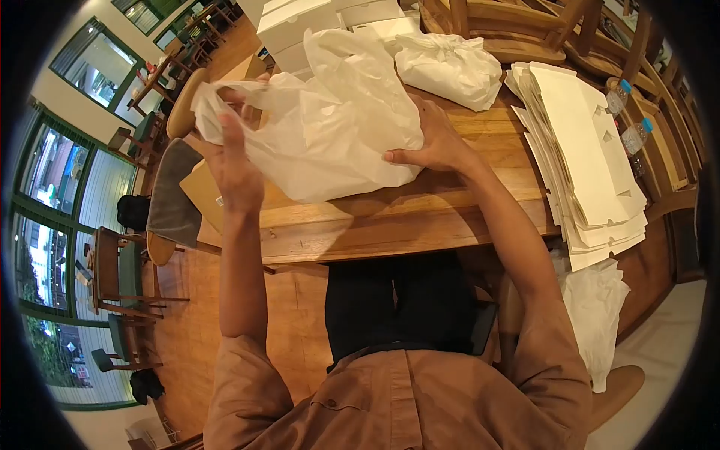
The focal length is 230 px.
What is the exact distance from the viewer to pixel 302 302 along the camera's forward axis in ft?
3.758

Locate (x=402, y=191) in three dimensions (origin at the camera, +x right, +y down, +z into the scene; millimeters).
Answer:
(72, -54, 390)

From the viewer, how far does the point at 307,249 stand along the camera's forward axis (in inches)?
15.90

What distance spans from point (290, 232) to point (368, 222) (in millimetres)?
148

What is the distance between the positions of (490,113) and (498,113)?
0.020 m

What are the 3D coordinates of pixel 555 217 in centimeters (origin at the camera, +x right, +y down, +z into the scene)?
(34.0, -0.9, 29.7)

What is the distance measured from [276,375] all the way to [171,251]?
0.632m

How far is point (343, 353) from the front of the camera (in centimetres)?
55.1

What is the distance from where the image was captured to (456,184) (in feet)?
1.214

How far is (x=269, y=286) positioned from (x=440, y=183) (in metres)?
1.152

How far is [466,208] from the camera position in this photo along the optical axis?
1.169ft

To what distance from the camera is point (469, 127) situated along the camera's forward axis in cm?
39.2

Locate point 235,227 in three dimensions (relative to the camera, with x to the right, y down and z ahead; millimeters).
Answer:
(-133, 5, 220)

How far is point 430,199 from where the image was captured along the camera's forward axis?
375 mm

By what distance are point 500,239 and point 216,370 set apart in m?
0.447

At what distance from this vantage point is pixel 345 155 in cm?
24.2

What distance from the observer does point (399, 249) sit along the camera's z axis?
1.207 ft

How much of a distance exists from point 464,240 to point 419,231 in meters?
0.076
